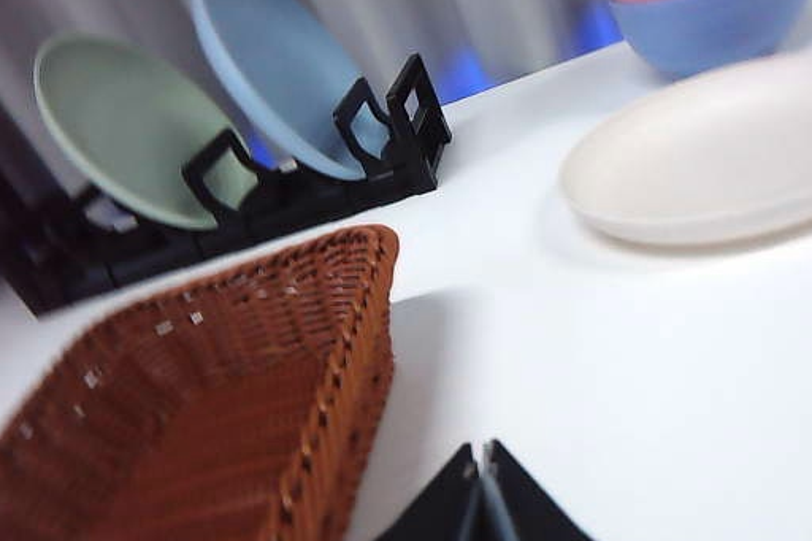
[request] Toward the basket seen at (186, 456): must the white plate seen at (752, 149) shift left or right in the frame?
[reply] Left
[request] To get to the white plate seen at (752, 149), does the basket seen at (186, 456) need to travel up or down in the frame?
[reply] Up
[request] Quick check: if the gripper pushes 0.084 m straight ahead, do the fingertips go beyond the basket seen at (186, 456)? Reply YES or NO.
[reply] NO
